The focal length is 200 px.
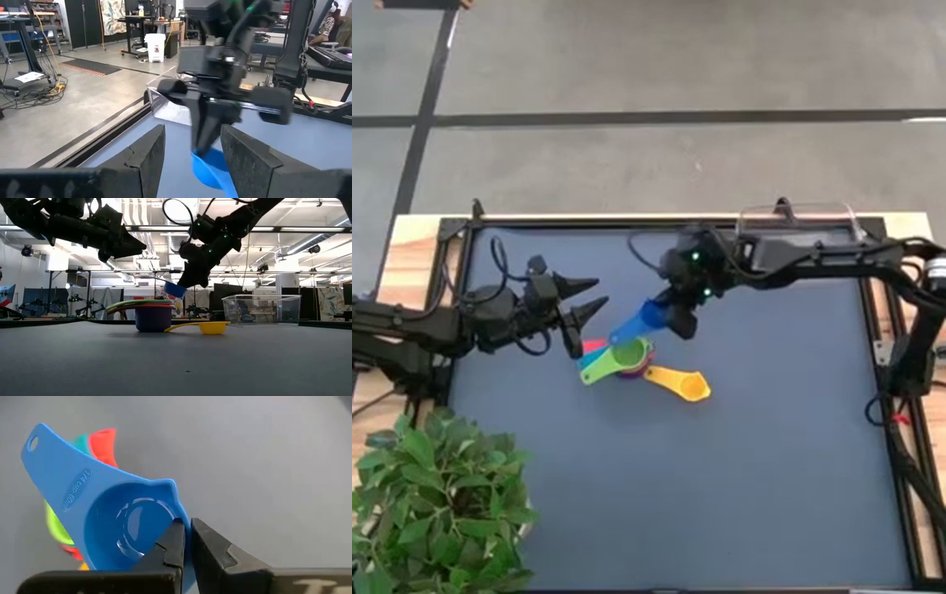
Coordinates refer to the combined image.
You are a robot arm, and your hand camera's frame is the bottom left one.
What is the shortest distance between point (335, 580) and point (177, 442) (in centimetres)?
22.9

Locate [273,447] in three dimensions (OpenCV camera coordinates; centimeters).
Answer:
(10.7, -5.2, 22.3)

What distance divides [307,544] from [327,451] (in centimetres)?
10.4

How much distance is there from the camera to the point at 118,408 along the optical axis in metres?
0.29

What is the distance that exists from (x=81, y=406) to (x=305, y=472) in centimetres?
31.7

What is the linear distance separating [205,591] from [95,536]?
7.4cm

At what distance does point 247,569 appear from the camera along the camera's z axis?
2.31 inches

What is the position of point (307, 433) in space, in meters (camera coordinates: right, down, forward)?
(0.145, -0.068, 0.223)

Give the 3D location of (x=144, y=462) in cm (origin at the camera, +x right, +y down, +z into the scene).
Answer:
(-3.8, -4.0, 24.6)

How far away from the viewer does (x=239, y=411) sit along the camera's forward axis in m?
0.25

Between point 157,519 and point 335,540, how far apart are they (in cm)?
16.3

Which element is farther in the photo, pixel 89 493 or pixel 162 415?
pixel 162 415

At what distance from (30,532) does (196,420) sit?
24.5 cm

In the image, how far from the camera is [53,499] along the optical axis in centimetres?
12.8

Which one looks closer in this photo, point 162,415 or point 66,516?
point 66,516

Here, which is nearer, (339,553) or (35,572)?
(339,553)

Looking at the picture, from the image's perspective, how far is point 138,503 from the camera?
123 mm

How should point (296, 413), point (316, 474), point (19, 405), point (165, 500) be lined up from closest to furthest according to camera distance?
point (165, 500) → point (316, 474) → point (296, 413) → point (19, 405)

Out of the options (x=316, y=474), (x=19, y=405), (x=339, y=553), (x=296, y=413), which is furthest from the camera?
(x=19, y=405)

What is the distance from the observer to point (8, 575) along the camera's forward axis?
0.22 metres

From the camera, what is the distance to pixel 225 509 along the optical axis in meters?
0.20

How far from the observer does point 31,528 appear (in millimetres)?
236

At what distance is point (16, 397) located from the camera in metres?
0.35
